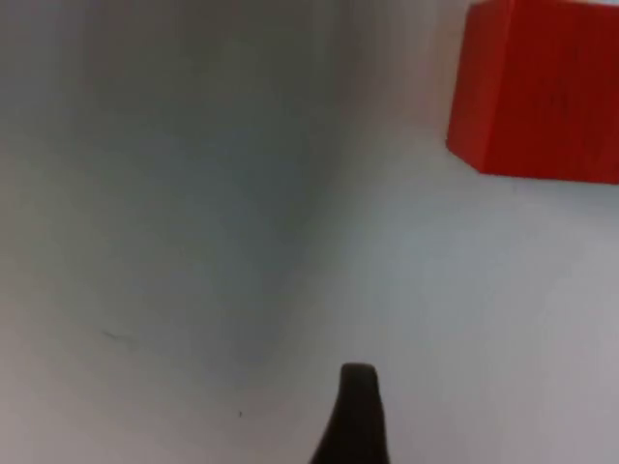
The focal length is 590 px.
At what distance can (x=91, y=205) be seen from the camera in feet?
0.782

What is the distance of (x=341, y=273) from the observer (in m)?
0.247

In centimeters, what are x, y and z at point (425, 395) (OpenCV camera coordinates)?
(5.2, 6.6, 26.4)

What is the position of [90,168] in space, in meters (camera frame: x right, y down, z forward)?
(-0.086, -0.032, 0.234)

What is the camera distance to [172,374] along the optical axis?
0.261 metres

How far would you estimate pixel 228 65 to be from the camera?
0.221 meters

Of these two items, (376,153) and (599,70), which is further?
(376,153)

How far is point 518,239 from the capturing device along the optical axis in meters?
0.242

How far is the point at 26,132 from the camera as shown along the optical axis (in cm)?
22.9

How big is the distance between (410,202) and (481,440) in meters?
0.117

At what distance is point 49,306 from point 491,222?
18.7 centimetres

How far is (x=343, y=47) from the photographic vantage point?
0.219 meters

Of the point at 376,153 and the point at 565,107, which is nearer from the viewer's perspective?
the point at 565,107

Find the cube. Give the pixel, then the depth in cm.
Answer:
(542, 87), 17.4 cm

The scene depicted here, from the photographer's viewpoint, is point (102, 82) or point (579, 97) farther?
point (102, 82)

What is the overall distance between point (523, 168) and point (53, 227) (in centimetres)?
18.0

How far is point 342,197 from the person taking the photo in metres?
0.237

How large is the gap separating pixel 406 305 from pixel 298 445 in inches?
3.27
